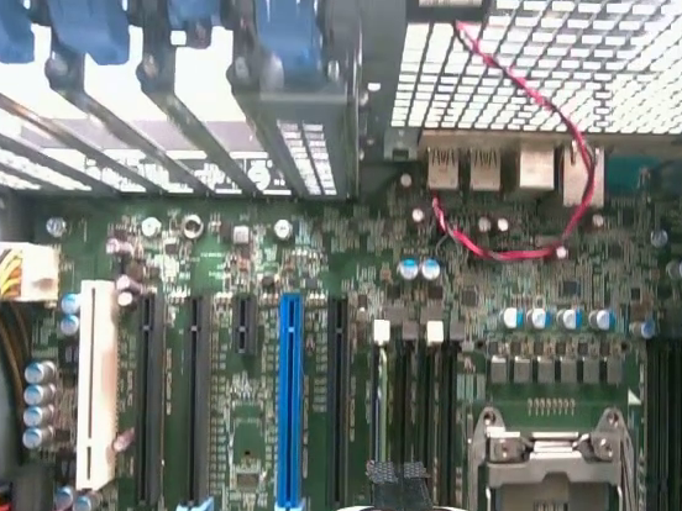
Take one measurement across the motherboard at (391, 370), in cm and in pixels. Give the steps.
True size ~ 26.4 cm
Opposite edges: (56, 394), (645, 353)
Size in the image = sqrt((645 - 56)**2 + (394 - 353)**2) = 590 px
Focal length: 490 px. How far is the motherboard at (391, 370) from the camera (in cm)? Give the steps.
Distance = focal length * true size / size in the image = 490 * 26.4 / 590 = 21.9 cm
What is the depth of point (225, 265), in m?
0.216
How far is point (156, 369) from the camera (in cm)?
20.7
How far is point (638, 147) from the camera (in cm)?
19.5
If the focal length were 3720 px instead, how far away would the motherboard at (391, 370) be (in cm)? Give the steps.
Distance = focal length * true size / size in the image = 3720 * 26.4 / 590 = 166.5 cm
